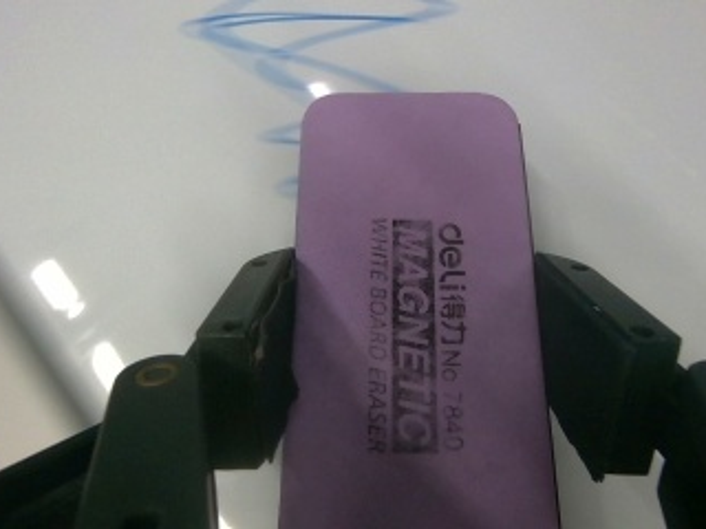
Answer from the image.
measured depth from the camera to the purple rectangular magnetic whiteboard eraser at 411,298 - 8.9 centimetres
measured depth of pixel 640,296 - 12.5 centimetres
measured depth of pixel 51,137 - 14.6 centimetres
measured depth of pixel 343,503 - 8.0 centimetres
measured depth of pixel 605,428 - 7.0 centimetres
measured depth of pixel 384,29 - 15.3 centimetres
